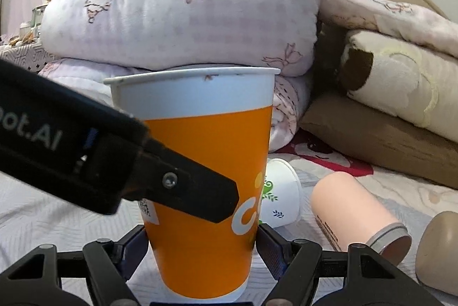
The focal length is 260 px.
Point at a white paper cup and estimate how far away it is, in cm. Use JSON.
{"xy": [281, 197], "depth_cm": 21.0}
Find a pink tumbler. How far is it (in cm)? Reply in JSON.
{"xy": [355, 208], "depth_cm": 19.9}
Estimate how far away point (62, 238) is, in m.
0.22
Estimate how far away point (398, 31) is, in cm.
33.1
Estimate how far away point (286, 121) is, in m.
0.39
